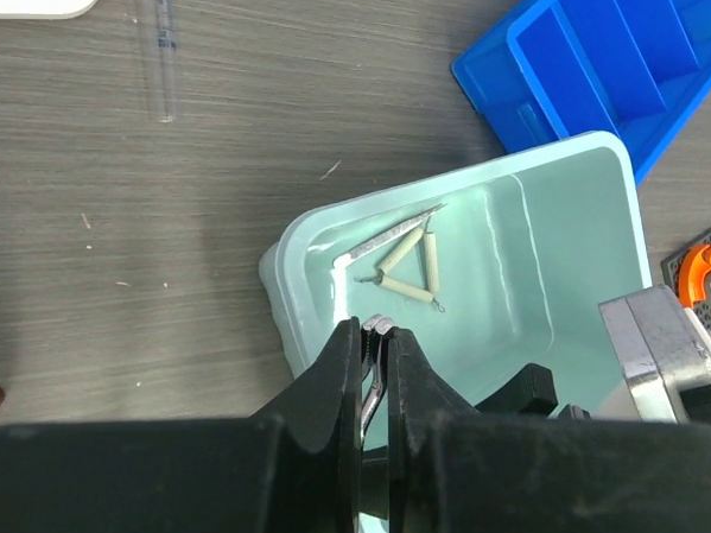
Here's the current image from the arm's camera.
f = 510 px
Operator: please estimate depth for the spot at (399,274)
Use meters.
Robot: approximately 0.460 m
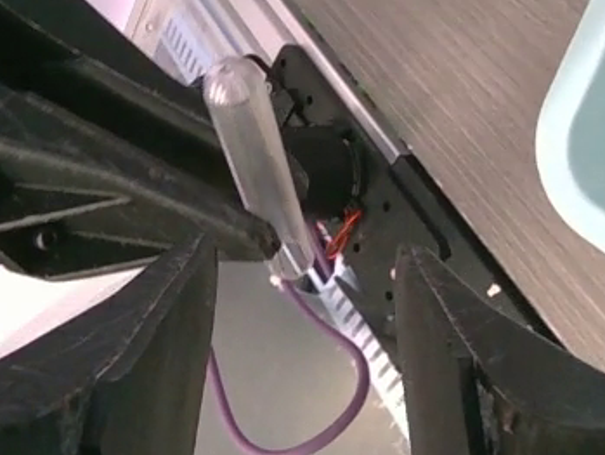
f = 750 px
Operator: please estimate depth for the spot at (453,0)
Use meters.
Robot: approximately 0.427 m
